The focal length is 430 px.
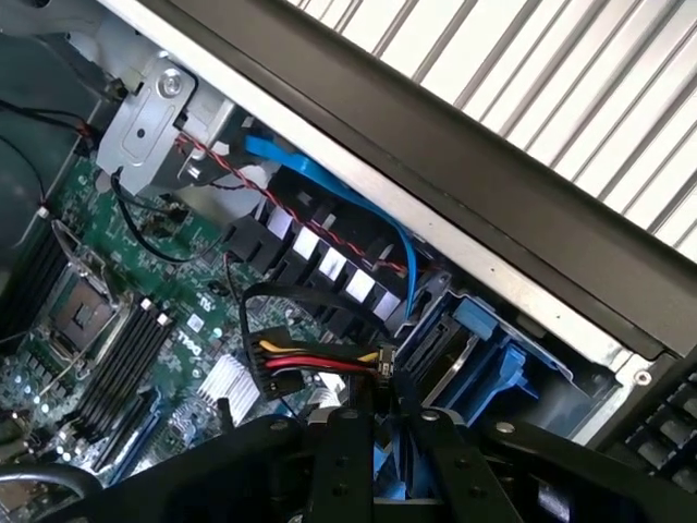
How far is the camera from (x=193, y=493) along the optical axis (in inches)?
3.13

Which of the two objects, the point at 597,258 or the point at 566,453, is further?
the point at 597,258

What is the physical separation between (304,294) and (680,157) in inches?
10.73

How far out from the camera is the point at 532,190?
154 millimetres

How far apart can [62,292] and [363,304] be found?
1.033ft

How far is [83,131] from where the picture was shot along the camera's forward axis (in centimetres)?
35.2

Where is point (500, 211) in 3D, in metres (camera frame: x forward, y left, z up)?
(0.156, -0.055, 0.020)

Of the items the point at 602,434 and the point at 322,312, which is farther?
the point at 322,312

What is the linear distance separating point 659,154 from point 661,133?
0.56 inches

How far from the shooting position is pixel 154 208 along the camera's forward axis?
342 mm

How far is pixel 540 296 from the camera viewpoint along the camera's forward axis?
0.505 feet

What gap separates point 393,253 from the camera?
233mm

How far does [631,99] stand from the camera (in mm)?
298

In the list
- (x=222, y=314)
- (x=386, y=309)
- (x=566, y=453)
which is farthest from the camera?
(x=222, y=314)

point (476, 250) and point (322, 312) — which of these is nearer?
point (476, 250)

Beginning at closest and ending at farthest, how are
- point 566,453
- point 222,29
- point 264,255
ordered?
point 566,453 < point 222,29 < point 264,255

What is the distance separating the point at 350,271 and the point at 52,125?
0.297 m

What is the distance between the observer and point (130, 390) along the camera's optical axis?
38.0 cm

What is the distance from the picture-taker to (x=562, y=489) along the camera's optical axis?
8.6cm

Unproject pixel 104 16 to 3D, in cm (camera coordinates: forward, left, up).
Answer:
(28.2, 16.3, 16.6)

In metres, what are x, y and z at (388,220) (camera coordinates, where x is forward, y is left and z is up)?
(0.214, -0.020, 0.023)

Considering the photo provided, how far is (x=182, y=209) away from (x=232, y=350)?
126 millimetres

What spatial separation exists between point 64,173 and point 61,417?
23.0 centimetres
